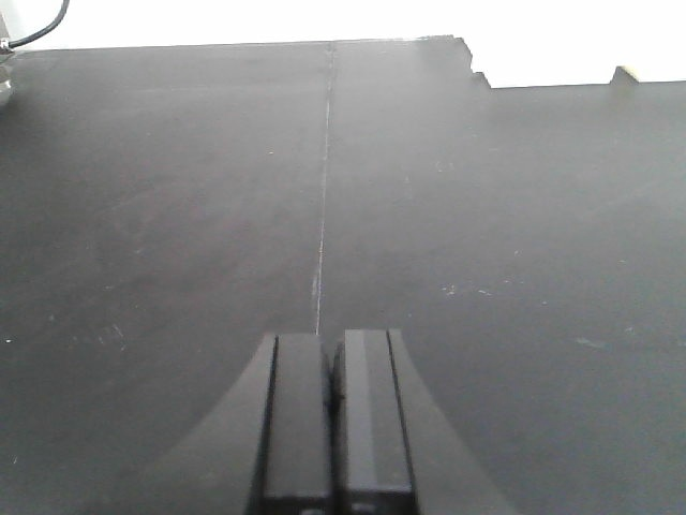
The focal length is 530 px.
1. Need depth of the bare black bench near (162, 193) from the camera.
A: 44.1 cm
B: 78.3 cm
A
2. what's the gap in depth from point (506, 354) to point (407, 222)
A: 10.3 cm
B: 6.9 cm
C: 4.7 cm
A
3. What's the camera depth reading for point (619, 165)?
A: 22.2 cm
B: 44.1 cm
B
